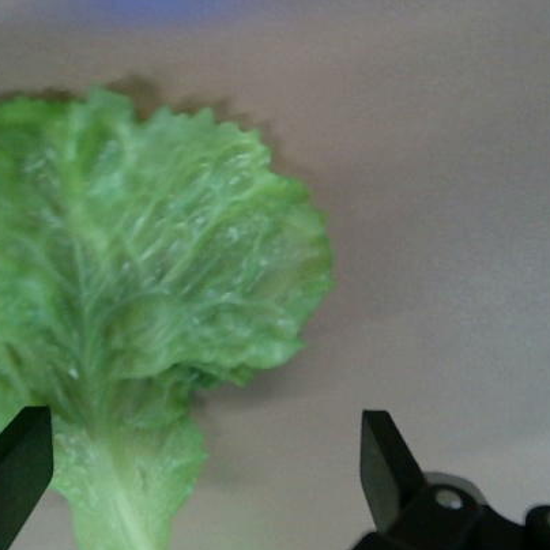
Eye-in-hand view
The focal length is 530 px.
<question>In the left-right direction, how far is the lettuce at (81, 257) from the fingers?</question>
<answer>2.7 centimetres to the left.</answer>
<question>How far does the lettuce lie from the point of view of this shot?</question>
<answer>12.0 centimetres.</answer>
<question>Which direction along the image's vertical axis must the gripper shift to point at the lettuce?</question>
<answer>Up.</answer>
